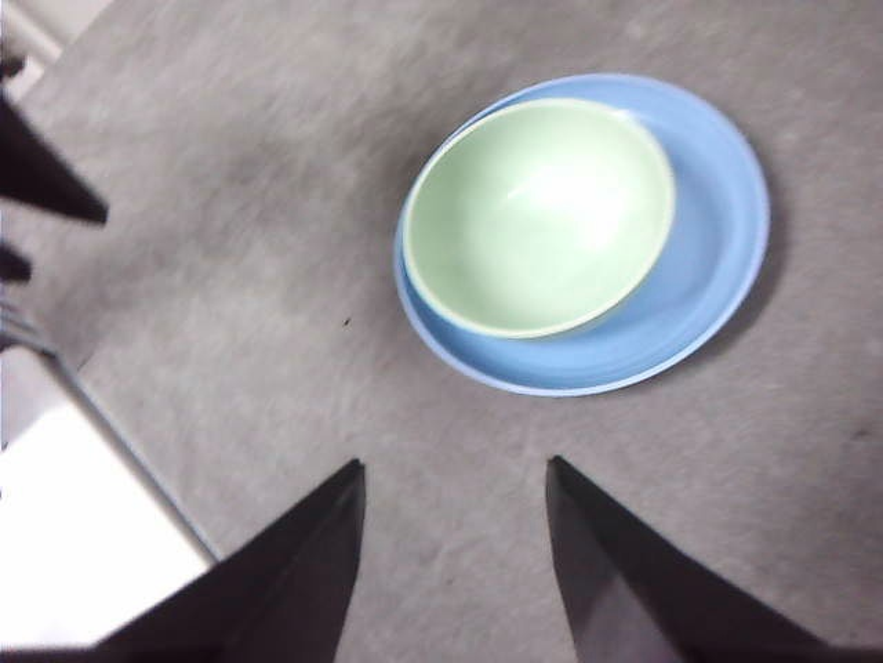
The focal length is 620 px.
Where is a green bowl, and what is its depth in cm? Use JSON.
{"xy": [538, 214], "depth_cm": 36.9}
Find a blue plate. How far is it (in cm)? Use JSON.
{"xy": [704, 275], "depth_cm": 32.2}
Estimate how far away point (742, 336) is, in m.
0.31
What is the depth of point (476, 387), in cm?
34.8
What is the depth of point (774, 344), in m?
0.30
